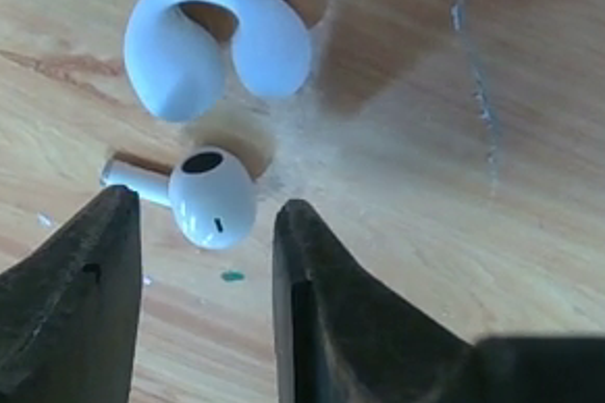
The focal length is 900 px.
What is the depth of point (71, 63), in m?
0.156
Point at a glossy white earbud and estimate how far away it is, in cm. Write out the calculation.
Position in the image: (173, 48)
Edges: (125, 58), (297, 16)
Apparent size = sqrt((297 - 125)^2 + (58 - 16)^2) = 177 px
Real size: about 2.6 cm
Depth = focal length * real size / apparent size = 900 * 2.6 / 177 = 13.2 cm
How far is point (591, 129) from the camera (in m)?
0.135
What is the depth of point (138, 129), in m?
0.165
